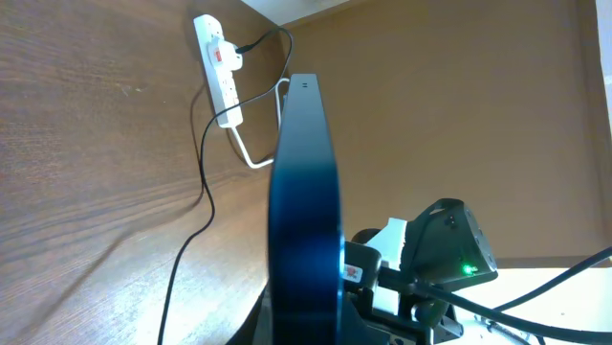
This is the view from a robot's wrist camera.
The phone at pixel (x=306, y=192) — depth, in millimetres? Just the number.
61
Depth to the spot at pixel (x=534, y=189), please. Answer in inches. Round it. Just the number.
31
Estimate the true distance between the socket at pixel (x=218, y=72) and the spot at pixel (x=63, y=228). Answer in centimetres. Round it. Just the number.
36
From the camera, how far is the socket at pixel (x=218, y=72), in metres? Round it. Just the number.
0.56
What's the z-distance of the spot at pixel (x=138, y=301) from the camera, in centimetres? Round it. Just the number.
37
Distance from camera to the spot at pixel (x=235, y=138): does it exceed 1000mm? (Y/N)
N.
